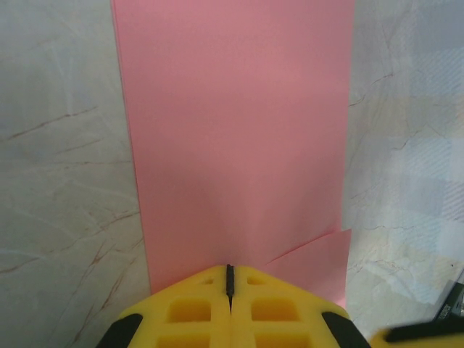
(1) how much do i slide the jaws over and up or down so they're lined up on the thin salmon-pink paper sheet located at (235, 85)
Roughly is fine. Reply in plain English.
Solution: For a straight-on approach to the thin salmon-pink paper sheet located at (235, 85), shift the end effector 2 millimeters right and 59 millimeters up.
(2) Question for the scene: gripper goes 10 millimeters ahead in its facing direction — is the thin salmon-pink paper sheet located at (235, 85) still beyond it? Return a boolean.
Solution: True
